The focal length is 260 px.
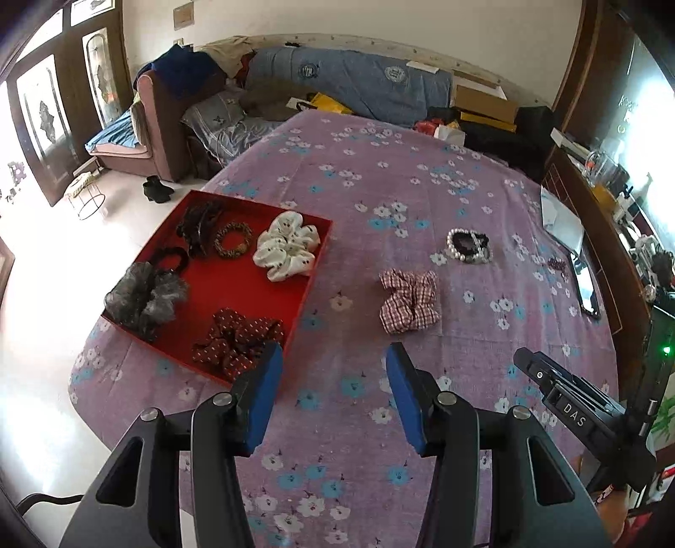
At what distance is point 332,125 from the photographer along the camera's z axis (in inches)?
23.16

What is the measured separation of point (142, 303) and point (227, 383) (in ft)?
0.45

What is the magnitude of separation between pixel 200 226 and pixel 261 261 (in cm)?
9.9

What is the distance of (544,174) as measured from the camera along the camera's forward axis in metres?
0.97

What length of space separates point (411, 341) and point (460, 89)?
1.29 meters

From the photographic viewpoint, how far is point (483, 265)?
0.37 meters

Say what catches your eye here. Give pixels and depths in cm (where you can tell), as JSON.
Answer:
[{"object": "wooden sideboard", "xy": [599, 236]}, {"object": "checked pink scrunchie", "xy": [408, 300], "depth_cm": 28.6}, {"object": "red tray", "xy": [314, 270], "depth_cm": 29.0}, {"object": "white scrunchie", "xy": [287, 249], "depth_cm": 31.6}, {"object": "black tie", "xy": [469, 247]}]

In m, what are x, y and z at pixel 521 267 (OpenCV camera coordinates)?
(0.328, -0.025, 0.374)

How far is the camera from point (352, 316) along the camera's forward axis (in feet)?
0.98

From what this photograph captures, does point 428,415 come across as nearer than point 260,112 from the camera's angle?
Yes

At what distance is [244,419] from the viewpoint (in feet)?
0.23

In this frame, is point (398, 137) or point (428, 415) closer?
point (428, 415)

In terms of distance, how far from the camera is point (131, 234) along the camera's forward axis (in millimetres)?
1315

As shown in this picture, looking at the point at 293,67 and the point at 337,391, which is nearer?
the point at 337,391

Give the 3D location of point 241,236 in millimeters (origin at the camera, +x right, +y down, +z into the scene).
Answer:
(-132, -63, 341)

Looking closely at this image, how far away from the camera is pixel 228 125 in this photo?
128.3cm

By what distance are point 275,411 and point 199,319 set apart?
13.6 centimetres

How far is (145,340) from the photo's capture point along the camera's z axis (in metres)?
0.22
